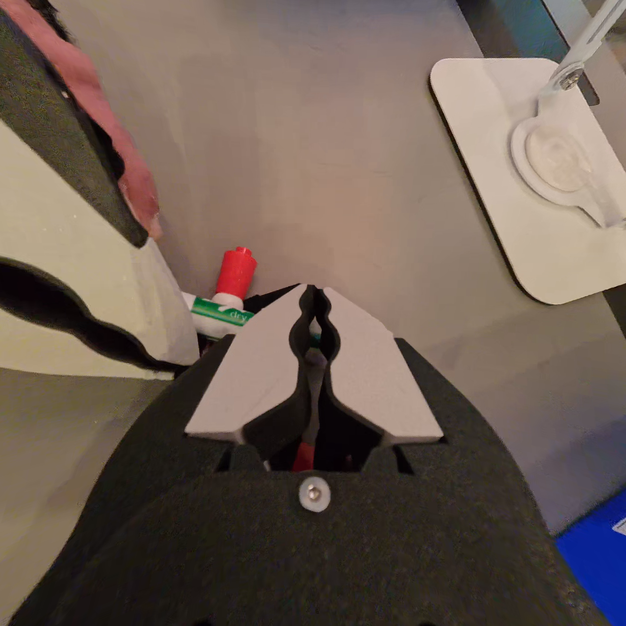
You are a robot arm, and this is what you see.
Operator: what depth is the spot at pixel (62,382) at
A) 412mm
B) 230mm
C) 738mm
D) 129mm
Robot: D)
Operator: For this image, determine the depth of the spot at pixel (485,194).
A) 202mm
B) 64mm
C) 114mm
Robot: A)
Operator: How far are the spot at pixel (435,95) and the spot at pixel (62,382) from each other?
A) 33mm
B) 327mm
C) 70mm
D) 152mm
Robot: B)
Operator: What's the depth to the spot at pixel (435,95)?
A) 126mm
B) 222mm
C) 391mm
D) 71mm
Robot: B)
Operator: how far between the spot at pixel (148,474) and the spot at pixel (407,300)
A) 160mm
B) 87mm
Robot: A)
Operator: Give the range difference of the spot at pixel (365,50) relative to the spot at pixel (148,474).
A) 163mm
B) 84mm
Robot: A)
